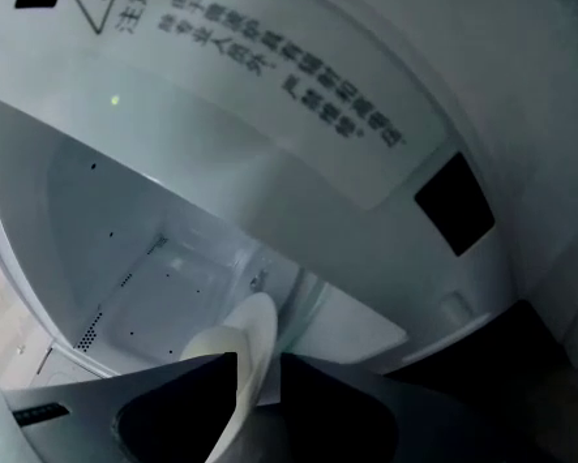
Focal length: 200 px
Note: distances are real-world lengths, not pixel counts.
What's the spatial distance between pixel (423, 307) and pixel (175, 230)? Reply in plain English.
The straight-line distance between pixel (423, 307) and pixel (175, 230) is 39.4 cm.
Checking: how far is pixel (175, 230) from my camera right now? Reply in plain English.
From the viewpoint of this photo, pixel (175, 230) is 34.5 cm away.
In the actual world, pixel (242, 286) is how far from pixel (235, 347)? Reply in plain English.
The 3D distance between pixel (242, 286) and pixel (235, 347) comes to 16.3 cm.
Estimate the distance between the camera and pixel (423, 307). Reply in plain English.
Pixel (423, 307) appears at a camera distance of 5.1 cm.
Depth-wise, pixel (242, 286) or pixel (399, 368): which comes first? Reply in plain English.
Out of pixel (242, 286) and pixel (399, 368), closest to the camera is pixel (399, 368).
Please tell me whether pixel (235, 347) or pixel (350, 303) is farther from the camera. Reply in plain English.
Of pixel (235, 347) and pixel (350, 303), the more distant from the viewpoint is pixel (235, 347).
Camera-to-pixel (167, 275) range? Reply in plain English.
The camera sees pixel (167, 275) at a depth of 29.8 cm.
